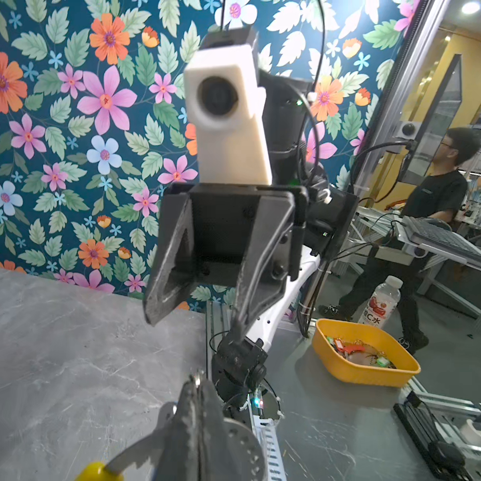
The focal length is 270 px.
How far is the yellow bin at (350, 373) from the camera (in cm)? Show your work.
Real span ≈ 25.7 cm
Opposite edges: (313, 347), (417, 362)
Apparent span = √((417 - 313)² + (362 - 347)²) = 105 px
Depth = focal length · real span / apparent span = 270 · 25.7 / 105 = 66.1 cm
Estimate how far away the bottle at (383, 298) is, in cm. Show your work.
Real span ≈ 15.4 cm
Opposite edges: (370, 324), (396, 277)
Apparent span = √((396 - 370)² + (324 - 277)²) = 54 px
Depth = focal length · real span / apparent span = 270 · 15.4 / 54 = 77.0 cm
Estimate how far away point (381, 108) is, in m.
0.622
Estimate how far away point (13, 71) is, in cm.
63.0
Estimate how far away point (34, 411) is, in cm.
43.6
